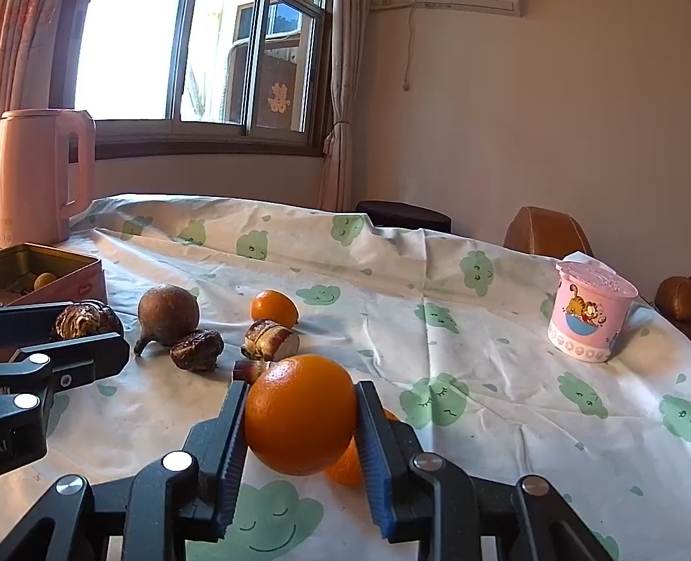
The distance from the camera to the surface at (x=424, y=531) comes out to 2.5 inches.
The surface at (x=251, y=7) lies at roughly 62.6 inches from the camera.
The estimated distance from the surface at (x=58, y=499) to the surface at (x=428, y=138) is 104.0 inches.
